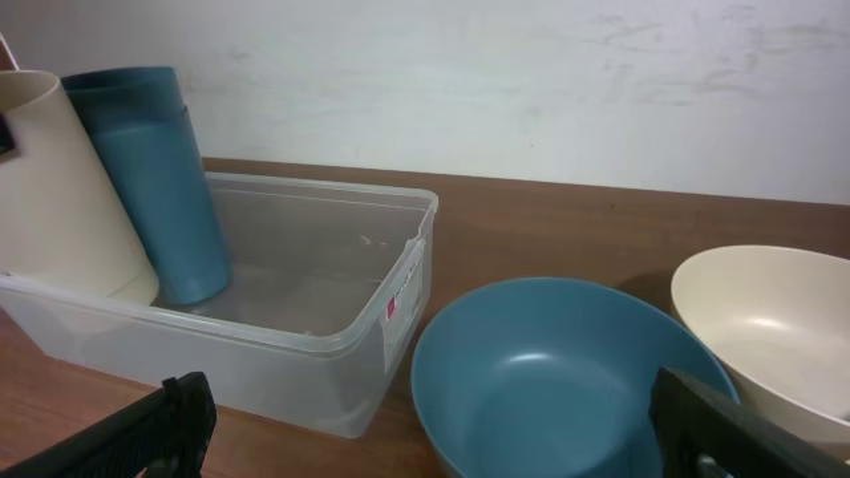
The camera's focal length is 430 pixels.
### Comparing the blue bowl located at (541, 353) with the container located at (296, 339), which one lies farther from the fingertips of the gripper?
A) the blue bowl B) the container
A)

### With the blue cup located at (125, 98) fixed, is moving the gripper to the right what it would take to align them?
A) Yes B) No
B)

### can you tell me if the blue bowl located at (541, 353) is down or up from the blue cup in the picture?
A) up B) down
B)

